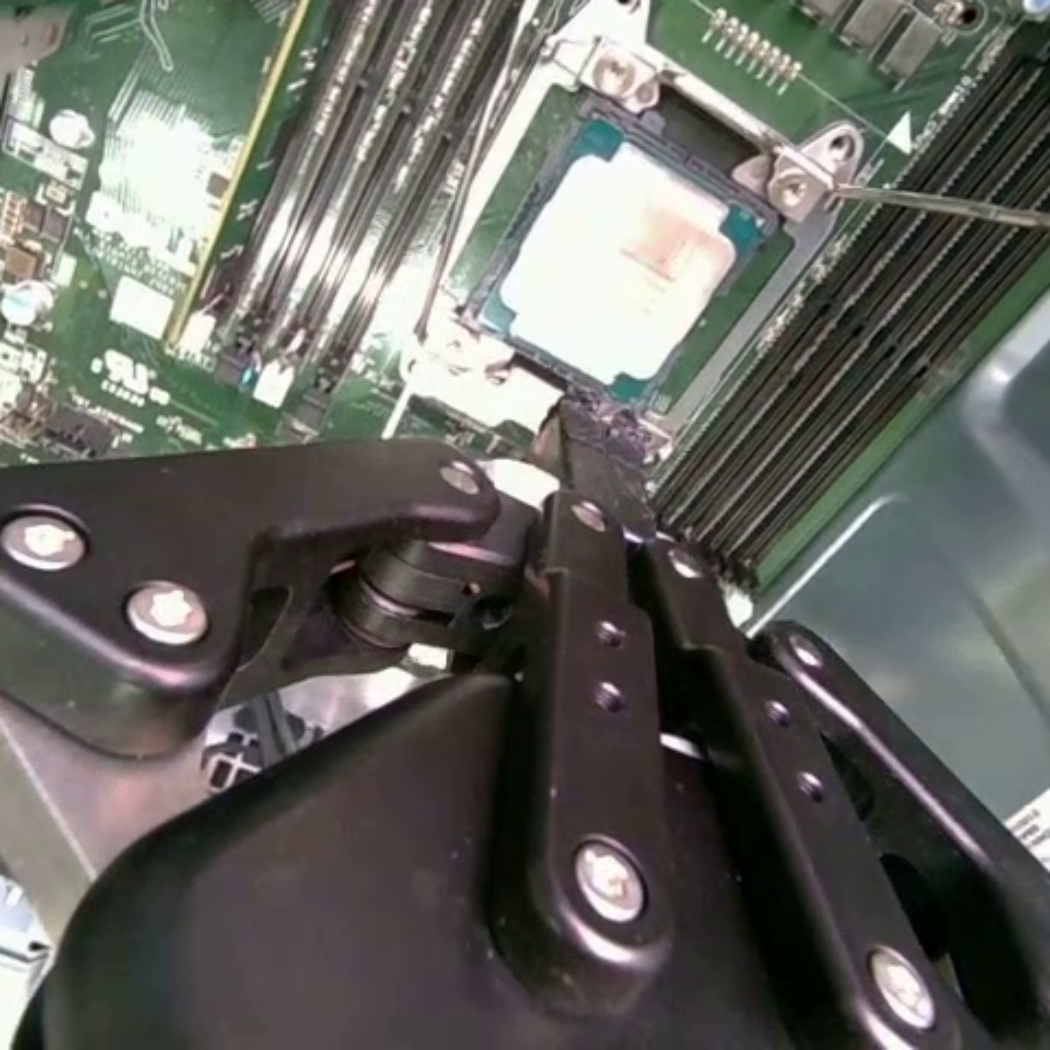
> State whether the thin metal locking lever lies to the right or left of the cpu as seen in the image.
Right.
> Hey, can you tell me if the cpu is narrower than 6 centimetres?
Yes.
